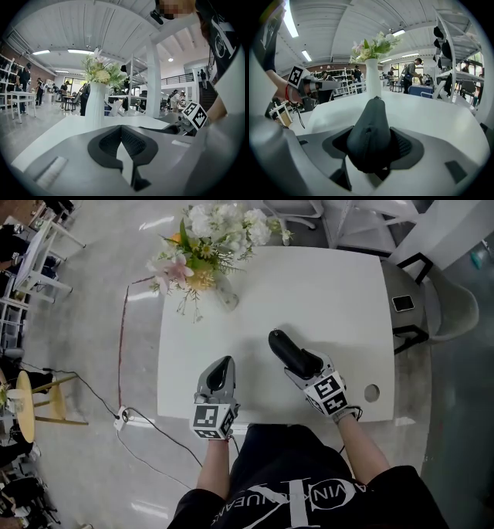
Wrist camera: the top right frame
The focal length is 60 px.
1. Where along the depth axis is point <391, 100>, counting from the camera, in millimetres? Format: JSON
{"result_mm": 325}
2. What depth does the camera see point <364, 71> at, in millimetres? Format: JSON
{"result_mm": 4867}
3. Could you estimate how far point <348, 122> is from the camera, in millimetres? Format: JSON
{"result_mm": 173}
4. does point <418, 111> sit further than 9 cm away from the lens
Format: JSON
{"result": true}
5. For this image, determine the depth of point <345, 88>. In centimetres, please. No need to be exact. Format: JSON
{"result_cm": 416}
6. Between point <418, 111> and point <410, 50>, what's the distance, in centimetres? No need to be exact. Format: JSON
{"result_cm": 478}
